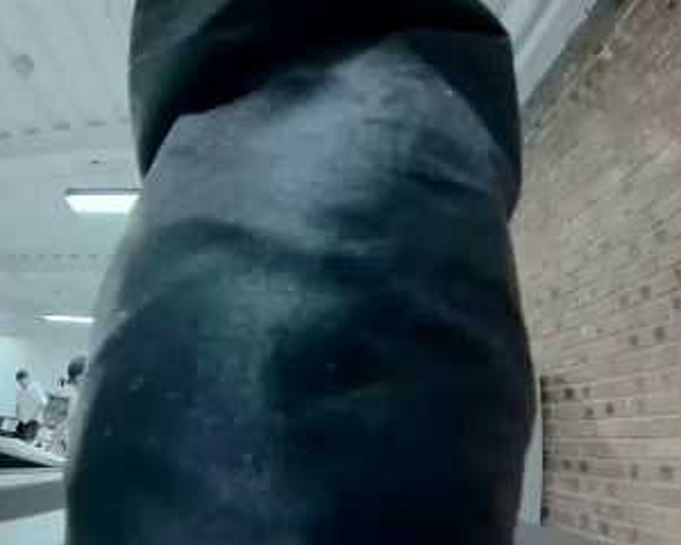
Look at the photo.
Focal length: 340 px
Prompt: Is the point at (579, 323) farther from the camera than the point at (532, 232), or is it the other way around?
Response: point at (532, 232)

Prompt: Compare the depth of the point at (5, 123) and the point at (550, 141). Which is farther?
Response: point at (5, 123)

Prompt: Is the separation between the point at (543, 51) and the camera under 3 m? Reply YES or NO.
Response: YES.

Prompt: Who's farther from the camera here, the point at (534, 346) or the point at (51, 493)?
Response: point at (534, 346)

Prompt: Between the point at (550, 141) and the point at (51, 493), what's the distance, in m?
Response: 1.63

